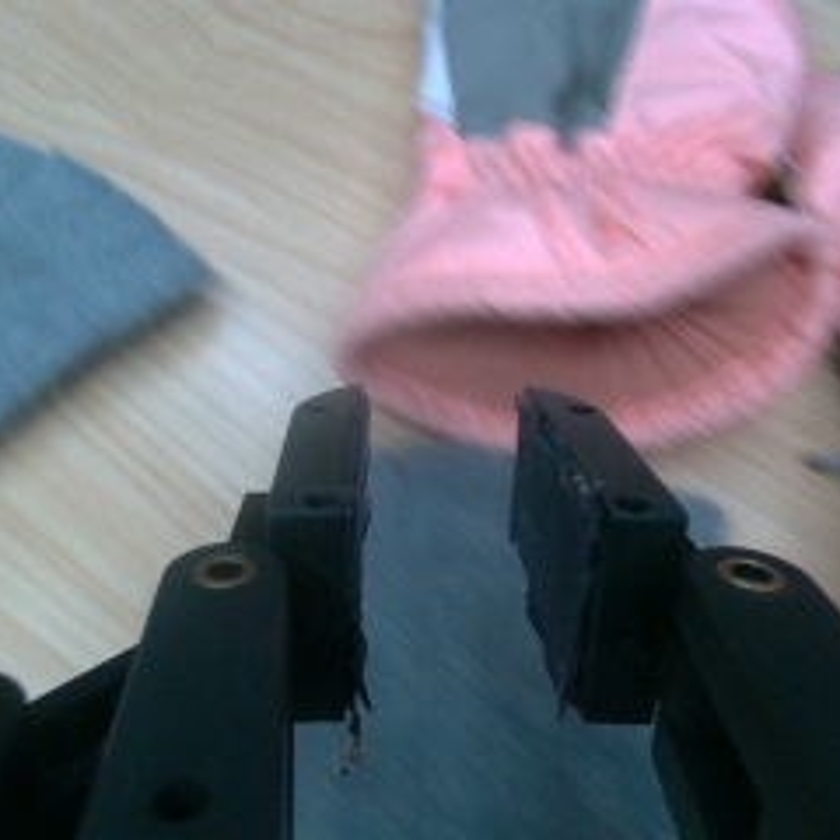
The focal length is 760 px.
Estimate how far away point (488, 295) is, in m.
0.142
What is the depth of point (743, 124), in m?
0.168
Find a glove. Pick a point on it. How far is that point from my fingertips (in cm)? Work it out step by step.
Where the fingertips would meet: at (426, 477), depth ≈ 11.2 cm
Glove: at (593, 271), depth ≈ 14.0 cm
Ahead = object depth − fingertip depth = 14.0 − 11.2 = 2.8 cm
Right of the fingertips ≈ 3.3 cm
Down from the fingertips ≈ -3.6 cm
Distance = √(ahead² + right² + down²) = √(2.8² + 3.3² + (-3.6)²) = 5.6 cm
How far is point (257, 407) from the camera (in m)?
0.182
